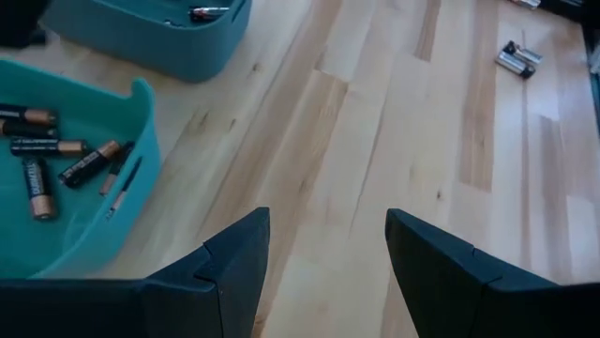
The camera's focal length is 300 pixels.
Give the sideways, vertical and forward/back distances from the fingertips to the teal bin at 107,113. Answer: 6.7 inches to the left, 0.7 inches up, 5.9 inches forward
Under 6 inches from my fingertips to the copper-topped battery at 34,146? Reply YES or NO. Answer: NO
